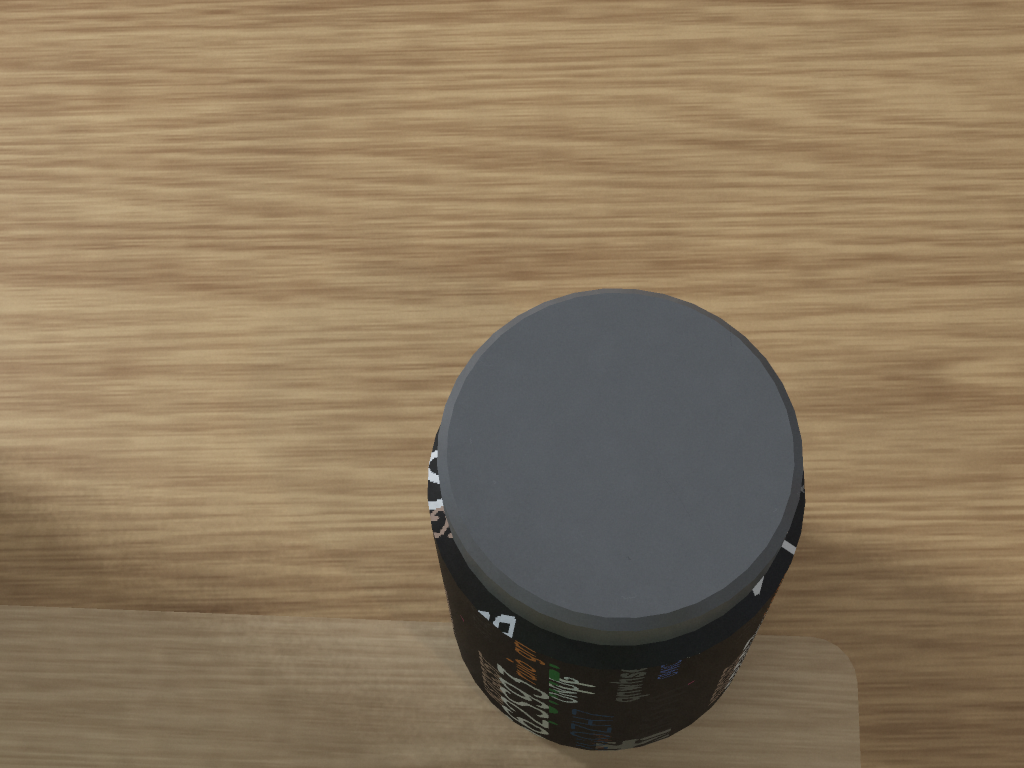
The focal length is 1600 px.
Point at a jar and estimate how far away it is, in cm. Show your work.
Position in the image: (613, 513)
Endpoints: (430, 458), (784, 576)
Apparent span = √((784 - 430)² + (576 - 458)²) = 373 px
True span ≈ 7.4 cm
Depth = focal length × true span / apparent span = 1600 × 7.4 / 373 = 31.7 cm
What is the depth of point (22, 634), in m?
0.41
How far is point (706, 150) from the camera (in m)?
0.46
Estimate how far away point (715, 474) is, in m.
0.30
